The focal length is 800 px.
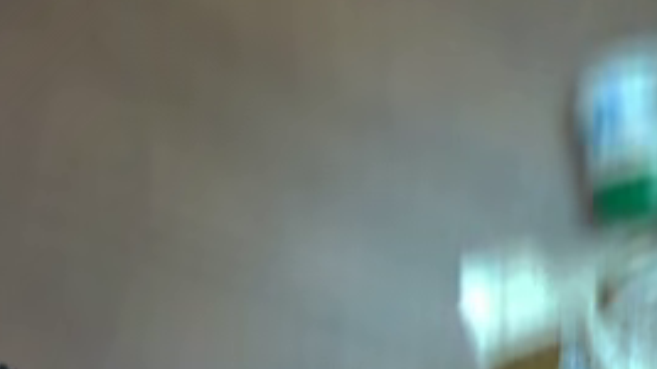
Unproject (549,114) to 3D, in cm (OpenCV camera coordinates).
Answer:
(13.7, -4.3, 47.8)

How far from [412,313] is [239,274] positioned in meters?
0.10

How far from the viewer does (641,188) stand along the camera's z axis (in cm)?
40.9

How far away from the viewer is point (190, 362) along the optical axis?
1.599ft

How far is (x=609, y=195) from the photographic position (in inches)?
16.51

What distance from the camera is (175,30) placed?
1.732 feet

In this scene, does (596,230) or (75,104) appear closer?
(596,230)

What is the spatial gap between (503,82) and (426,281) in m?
0.13

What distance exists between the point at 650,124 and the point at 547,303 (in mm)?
120

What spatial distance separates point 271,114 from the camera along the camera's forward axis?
1.664ft

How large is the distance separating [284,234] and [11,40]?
8.92 inches

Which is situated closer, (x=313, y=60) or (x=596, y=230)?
(x=596, y=230)

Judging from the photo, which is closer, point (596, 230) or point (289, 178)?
point (596, 230)

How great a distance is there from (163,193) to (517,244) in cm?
21.8

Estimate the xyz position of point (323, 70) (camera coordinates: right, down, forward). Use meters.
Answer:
(-0.002, -0.073, 0.507)

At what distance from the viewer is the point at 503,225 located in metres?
0.47

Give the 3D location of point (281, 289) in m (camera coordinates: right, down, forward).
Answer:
(-0.025, 0.061, 0.487)

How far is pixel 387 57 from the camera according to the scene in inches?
19.75

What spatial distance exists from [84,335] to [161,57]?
0.18 m

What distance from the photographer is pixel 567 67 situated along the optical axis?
1.579 ft

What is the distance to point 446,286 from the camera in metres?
0.47
